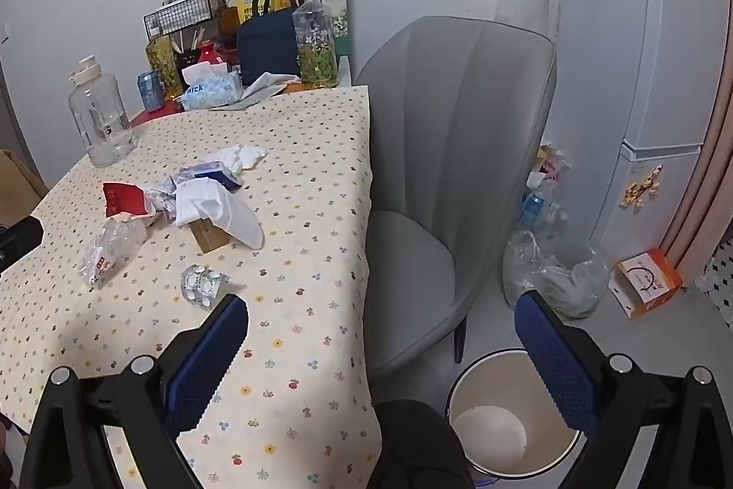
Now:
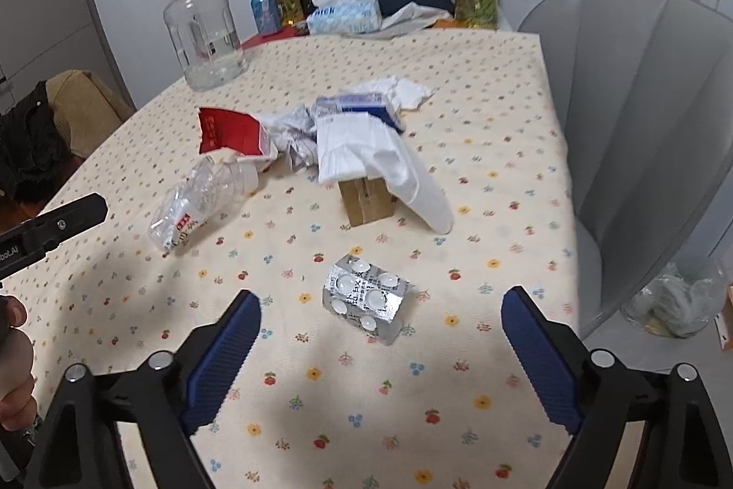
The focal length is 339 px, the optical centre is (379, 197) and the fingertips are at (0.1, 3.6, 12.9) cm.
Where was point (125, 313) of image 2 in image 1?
[68, 331]
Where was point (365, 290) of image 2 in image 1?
[201, 281]
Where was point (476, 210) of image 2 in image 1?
[281, 231]
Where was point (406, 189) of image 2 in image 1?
[223, 222]
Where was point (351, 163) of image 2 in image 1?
[192, 210]
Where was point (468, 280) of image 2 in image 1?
[270, 274]
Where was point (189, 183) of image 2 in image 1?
[101, 237]
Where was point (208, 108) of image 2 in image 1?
[109, 183]
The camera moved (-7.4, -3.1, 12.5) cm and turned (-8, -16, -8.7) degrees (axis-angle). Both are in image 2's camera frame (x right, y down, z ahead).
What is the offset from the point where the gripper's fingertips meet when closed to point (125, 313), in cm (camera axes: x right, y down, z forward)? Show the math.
In image 1: (68, 331)
Lens distortion: too large to triangulate
Depth ≈ 19.8 cm
Right of the camera ≈ -19.9 cm
Down from the camera ≈ 9.1 cm
Offset = (right, down, depth) − fingertips = (-19.9, 9.1, 19.8) − (0.1, 3.6, 12.9) = (-20.0, 5.5, 6.9) cm
Would the fingertips close on that exact spot? no
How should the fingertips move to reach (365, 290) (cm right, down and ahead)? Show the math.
In image 1: (201, 281)
Lens distortion: too large to triangulate
Depth ≈ 16.5 cm
Right of the camera ≈ -0.7 cm
Down from the camera ≈ 4.7 cm
Offset = (right, down, depth) − fingertips = (-0.7, 4.7, 16.5) − (0.1, 3.6, 12.9) = (-0.8, 1.1, 3.6) cm
Would the fingertips close on that exact spot? no
